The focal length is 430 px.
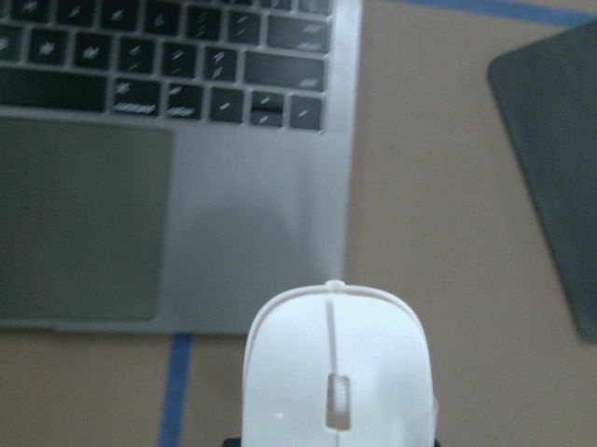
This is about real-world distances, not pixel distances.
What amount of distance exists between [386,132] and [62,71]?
0.16m

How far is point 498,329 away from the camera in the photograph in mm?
231

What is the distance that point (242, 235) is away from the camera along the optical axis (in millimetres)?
207

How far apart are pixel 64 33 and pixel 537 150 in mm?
248

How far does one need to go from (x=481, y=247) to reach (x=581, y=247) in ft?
0.19

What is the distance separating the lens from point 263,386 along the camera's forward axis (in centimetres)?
13.8

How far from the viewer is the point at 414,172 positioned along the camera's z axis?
22.9 cm

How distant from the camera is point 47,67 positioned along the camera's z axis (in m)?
0.20

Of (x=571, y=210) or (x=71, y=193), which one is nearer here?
(x=71, y=193)

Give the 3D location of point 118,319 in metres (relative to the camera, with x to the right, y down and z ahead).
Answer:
(-0.083, 0.044, 0.199)

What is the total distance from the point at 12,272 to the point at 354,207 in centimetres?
16.3

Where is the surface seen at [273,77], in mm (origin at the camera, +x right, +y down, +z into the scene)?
(-12, -73, 212)

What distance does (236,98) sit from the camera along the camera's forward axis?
209 millimetres

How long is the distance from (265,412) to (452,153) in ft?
0.54

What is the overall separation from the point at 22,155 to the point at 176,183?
69 millimetres

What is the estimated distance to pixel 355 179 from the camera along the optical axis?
0.22 meters

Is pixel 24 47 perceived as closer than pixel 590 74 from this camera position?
Yes

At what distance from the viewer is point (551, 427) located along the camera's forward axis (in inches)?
9.16

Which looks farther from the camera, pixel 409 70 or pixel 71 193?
pixel 409 70

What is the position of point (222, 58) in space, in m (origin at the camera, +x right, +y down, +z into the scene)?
(-0.037, -0.081, 0.209)

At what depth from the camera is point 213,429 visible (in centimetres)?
20.9
